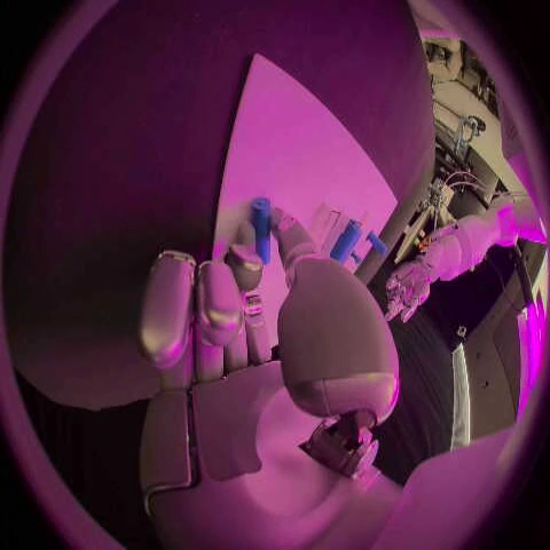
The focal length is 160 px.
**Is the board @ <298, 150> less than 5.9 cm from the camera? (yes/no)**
No

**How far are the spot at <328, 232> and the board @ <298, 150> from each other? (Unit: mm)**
Taking depth into account, the spot at <328, 232> and the board @ <298, 150> are 109 mm apart.

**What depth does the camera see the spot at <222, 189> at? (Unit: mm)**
The spot at <222, 189> lies at roughly 102 mm from the camera.

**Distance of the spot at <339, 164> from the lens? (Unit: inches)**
The spot at <339, 164> is at a depth of 5.7 in.

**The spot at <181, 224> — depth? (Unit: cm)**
The z-distance from the camera to the spot at <181, 224> is 10.1 cm.

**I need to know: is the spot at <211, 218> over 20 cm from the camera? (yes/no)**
No

